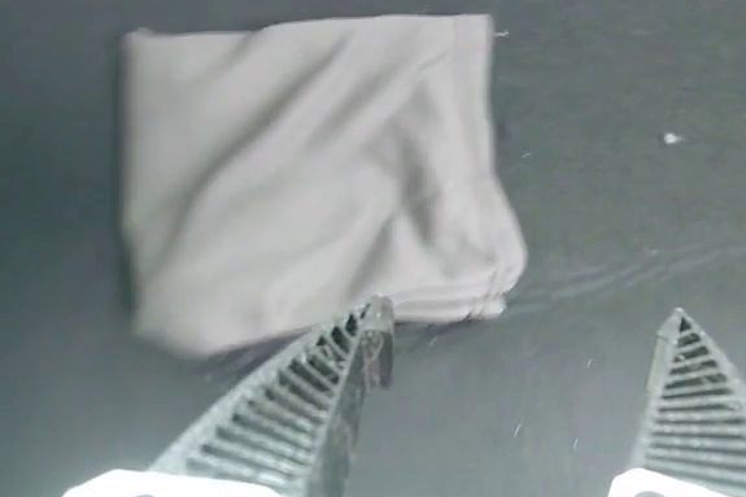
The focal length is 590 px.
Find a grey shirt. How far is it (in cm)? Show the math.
Position in the image: (312, 164)
Edges: (123, 198), (494, 152)
Apparent size = sqrt((494 - 123)**2 + (198 - 152)**2) = 374 px
True size ~ 19.1 cm
Distance from the camera = focal length * true size / apparent size = 590 * 19.1 / 374 = 30.1 cm
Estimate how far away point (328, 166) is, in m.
0.294
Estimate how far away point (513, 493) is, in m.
0.305
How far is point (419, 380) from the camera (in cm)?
30.8
